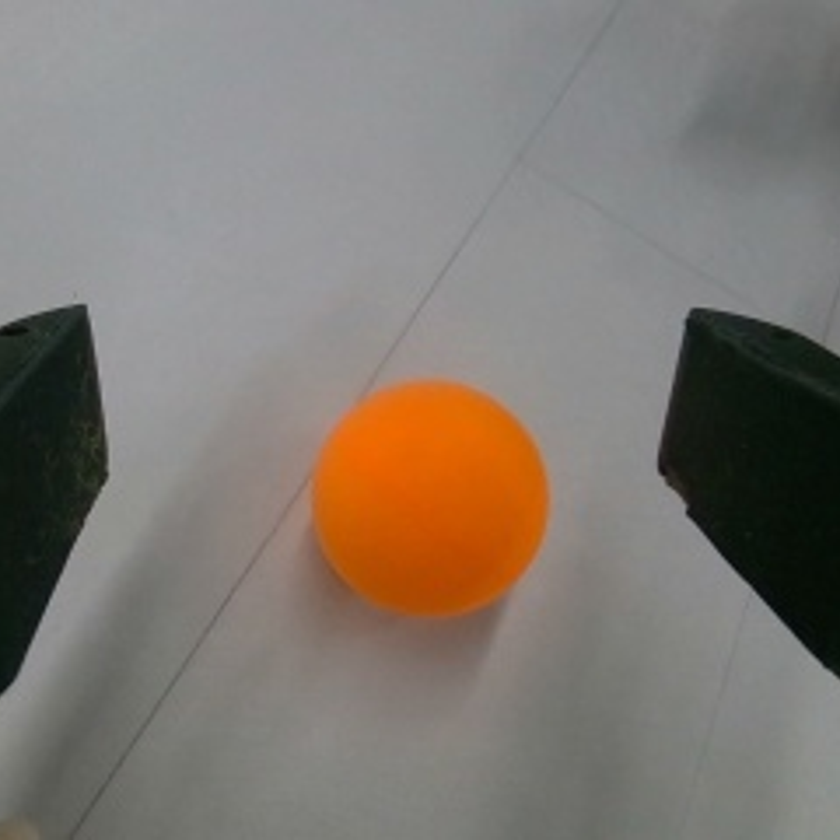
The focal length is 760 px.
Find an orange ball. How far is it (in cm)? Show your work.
Pixel: (432, 477)
Endpoints: (313, 498), (547, 498)
Apparent size = 547 - 313 = 234 px
True size ≈ 3.8 cm
Distance from the camera = focal length * true size / apparent size = 760 * 3.8 / 234 = 12.3 cm
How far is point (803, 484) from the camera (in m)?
0.082
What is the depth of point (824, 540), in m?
0.080
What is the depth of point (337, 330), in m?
0.166
